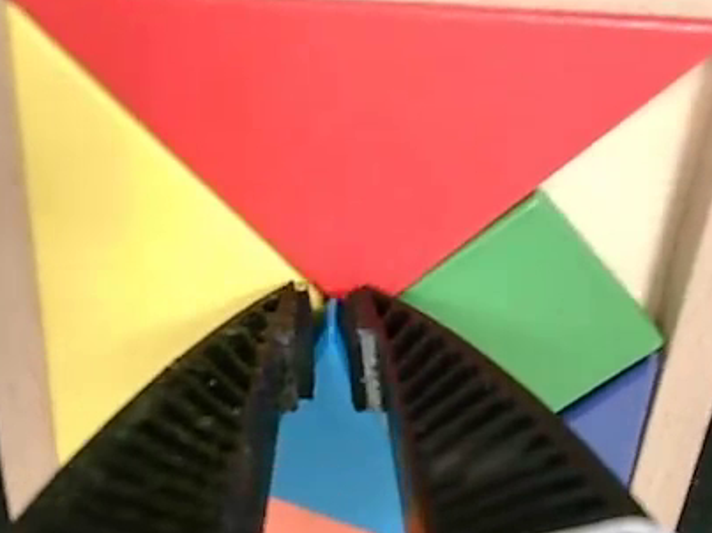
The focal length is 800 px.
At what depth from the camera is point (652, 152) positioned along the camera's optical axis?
12.1 cm

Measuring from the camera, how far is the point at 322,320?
0.129m

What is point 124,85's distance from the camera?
110 mm

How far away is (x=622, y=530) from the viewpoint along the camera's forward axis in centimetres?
8.1

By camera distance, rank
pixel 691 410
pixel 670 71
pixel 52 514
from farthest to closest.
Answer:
pixel 691 410 → pixel 670 71 → pixel 52 514

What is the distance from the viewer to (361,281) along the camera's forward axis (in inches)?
4.99

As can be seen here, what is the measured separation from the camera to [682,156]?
0.121 meters

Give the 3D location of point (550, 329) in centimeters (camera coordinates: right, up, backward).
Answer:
(3.2, -1.0, -13.0)

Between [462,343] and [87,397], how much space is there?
65mm

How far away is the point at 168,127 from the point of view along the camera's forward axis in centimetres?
11.3

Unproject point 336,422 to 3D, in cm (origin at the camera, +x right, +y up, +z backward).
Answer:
(-0.3, -2.5, -13.3)

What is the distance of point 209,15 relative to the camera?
10.5 centimetres

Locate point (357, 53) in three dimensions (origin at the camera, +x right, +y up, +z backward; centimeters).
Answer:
(0.0, 2.9, -10.8)

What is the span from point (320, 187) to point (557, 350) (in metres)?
0.048

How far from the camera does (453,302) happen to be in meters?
0.128

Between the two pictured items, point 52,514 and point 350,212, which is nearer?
point 52,514

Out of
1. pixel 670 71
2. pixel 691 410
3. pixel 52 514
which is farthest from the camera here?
pixel 691 410

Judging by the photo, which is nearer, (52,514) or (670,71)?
(52,514)

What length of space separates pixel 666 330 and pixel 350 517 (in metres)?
0.063

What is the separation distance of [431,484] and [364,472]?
0.050 meters

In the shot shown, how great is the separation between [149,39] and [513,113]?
5.1 centimetres

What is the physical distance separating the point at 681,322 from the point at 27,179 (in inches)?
4.09
